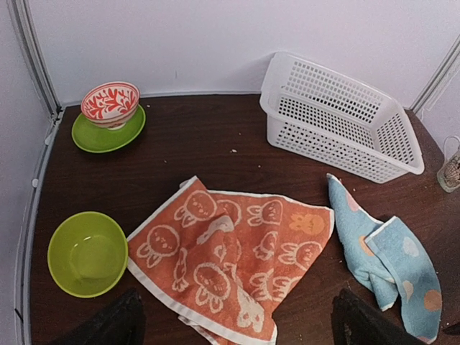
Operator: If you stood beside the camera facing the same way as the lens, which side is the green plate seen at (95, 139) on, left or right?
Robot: left
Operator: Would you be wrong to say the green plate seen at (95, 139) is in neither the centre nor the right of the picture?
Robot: no
